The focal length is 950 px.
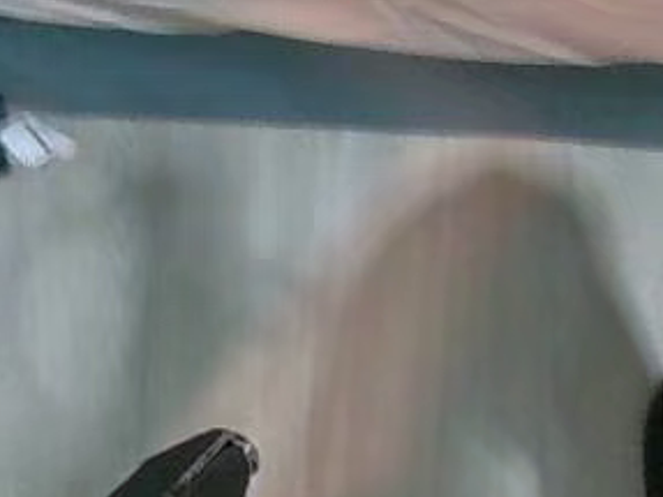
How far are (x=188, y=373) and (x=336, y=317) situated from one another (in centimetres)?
10.4

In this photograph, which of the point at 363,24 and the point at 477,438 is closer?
the point at 363,24

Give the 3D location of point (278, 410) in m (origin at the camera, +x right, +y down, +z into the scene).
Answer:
(-0.033, 0.102, 0.597)

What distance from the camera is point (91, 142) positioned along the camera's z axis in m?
0.638

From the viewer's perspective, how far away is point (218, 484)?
10.0 centimetres

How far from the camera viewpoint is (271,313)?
60.0 centimetres

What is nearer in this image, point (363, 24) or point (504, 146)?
point (363, 24)

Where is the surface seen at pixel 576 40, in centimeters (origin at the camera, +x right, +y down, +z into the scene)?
(9.2, -7.7, 35.5)

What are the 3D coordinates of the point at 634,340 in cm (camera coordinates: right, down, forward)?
(17.9, 5.4, 53.9)

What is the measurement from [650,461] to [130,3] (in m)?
0.376

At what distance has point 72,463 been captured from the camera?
63.5 centimetres

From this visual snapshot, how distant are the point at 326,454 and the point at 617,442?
180 millimetres

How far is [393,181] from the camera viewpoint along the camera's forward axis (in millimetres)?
587

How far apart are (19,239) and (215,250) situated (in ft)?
0.440

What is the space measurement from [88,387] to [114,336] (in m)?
0.038

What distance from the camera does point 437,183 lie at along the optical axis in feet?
1.906

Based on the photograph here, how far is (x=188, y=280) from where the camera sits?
0.618 metres

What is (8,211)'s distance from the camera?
65.1 cm

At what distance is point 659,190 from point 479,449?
189 mm

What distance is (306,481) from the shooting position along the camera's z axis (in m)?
0.587
